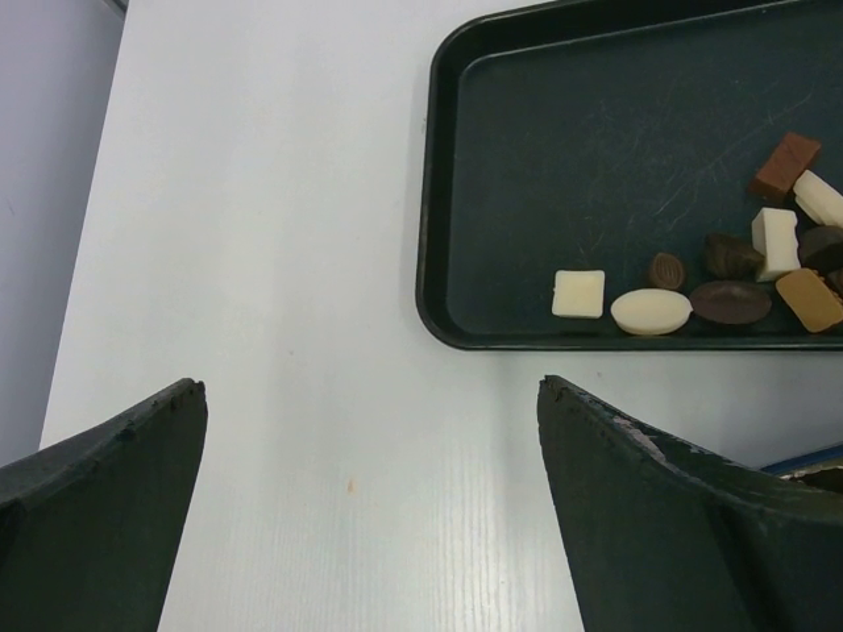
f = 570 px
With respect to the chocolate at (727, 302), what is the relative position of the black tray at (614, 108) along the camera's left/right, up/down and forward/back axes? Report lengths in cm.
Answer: left 3.0 / up 12.8 / forward 7.2
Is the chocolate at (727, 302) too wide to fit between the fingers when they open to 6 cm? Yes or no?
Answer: no
